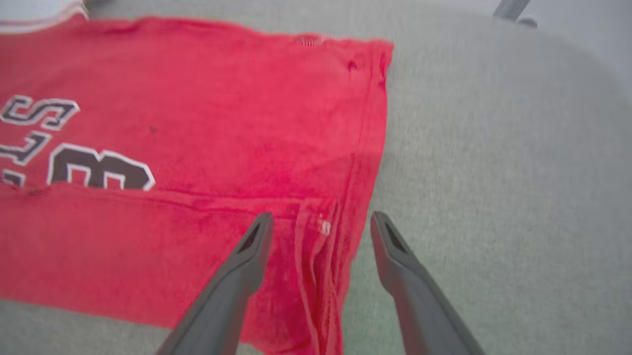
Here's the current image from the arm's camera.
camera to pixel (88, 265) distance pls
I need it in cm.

14.9 centimetres.

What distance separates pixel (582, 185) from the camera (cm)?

17.3 centimetres.

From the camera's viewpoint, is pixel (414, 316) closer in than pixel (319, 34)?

Yes.

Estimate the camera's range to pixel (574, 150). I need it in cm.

18.5 centimetres.

